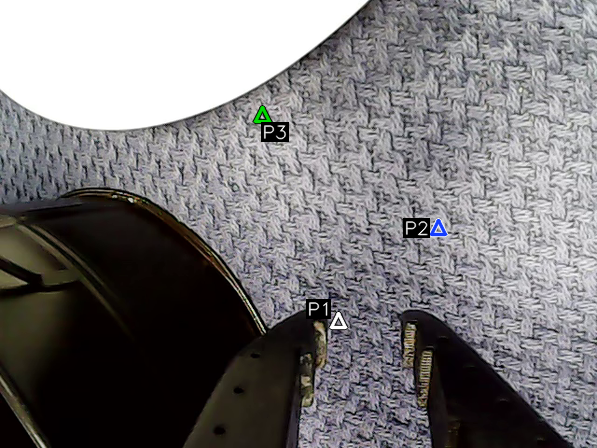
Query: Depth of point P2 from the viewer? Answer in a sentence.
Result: The distance between the lens and point P2 is 0.137 m.
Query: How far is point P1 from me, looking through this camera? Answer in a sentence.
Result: Along the camera's viewing axis, point P1 is 0.155 m out.
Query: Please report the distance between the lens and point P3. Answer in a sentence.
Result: From the viewpoint of this photo, point P3 is 0.149 m away.
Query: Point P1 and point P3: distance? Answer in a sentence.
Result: Point P1 and point P3 are 0.066 m apart.
